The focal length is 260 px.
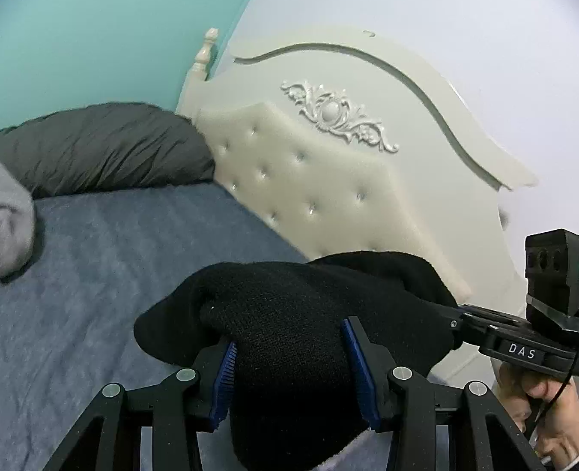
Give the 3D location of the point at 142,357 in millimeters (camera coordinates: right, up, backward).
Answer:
(-243, -197, -349)

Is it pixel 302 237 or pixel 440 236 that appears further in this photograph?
pixel 302 237

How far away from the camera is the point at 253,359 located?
9.7 cm

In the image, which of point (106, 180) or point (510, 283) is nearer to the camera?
point (510, 283)

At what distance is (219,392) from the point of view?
7.1 cm

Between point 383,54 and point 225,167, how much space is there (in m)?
0.61

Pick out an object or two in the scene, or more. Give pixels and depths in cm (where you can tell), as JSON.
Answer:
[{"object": "black garment", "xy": [291, 346]}, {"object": "cream tufted headboard", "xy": [334, 174], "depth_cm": 63.9}, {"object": "bed", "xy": [129, 260], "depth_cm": 50.3}]

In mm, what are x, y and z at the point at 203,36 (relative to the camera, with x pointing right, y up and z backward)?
(-369, 859, -846)

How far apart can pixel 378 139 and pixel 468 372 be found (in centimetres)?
63.6

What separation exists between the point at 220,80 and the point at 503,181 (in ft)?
3.09

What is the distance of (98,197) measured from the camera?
1.965 ft

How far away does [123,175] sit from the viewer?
64.1 cm

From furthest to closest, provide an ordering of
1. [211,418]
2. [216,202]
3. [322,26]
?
[216,202]
[322,26]
[211,418]

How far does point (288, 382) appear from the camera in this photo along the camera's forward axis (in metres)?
0.09

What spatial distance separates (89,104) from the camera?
69.9 cm

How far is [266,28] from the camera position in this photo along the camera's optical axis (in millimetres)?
809

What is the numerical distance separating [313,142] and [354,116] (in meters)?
0.13

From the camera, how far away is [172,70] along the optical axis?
0.88 meters
